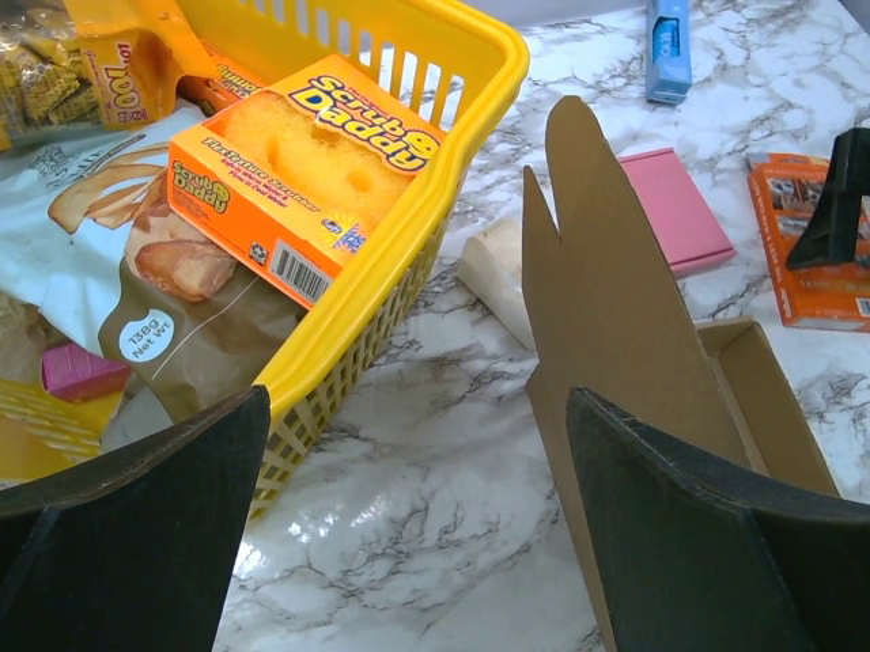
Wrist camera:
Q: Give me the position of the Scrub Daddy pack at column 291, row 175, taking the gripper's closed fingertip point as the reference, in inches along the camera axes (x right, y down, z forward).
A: (-2.6, -3.7, 4.3)
